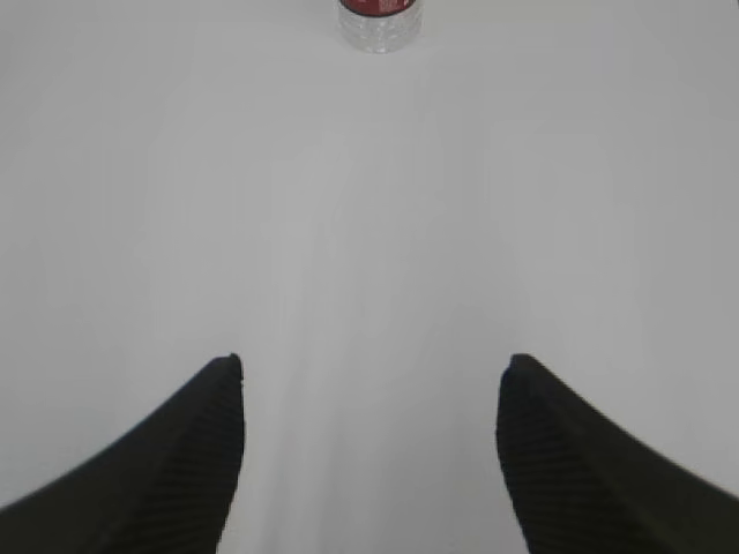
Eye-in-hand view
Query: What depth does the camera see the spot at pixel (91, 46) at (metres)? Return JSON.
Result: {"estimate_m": 0.460}
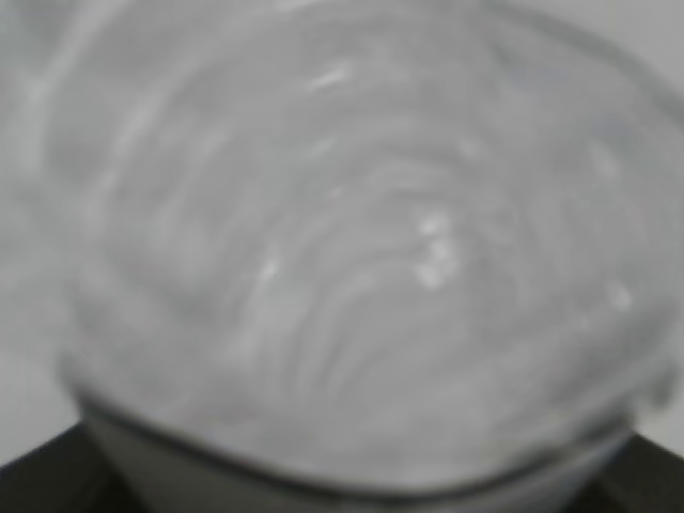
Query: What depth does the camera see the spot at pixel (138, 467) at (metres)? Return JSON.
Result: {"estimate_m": 0.071}
